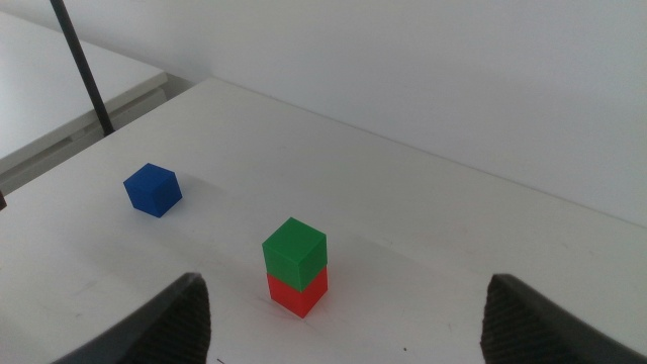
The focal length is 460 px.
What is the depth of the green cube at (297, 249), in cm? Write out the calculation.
Actual size ≈ 6.7 cm
Endpoints: (279, 280), (310, 227)
Size in the image = sqrt((310 - 279)^2 + (280 - 227)^2) = 61 px
Distance from the camera = focal length * actual size / size in the image = 460 * 6.7 / 61 = 50.5 cm
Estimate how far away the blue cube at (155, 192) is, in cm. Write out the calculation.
Actual size ≈ 6.8 cm
Endpoints: (138, 170), (168, 208)
Size in the image = sqrt((168 - 138)^2 + (208 - 170)^2) = 48 px
Distance from the camera = focal length * actual size / size in the image = 460 * 6.8 / 48 = 65.2 cm
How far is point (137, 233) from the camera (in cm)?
63.8
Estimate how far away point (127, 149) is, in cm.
77.8
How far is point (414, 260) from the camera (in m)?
0.59
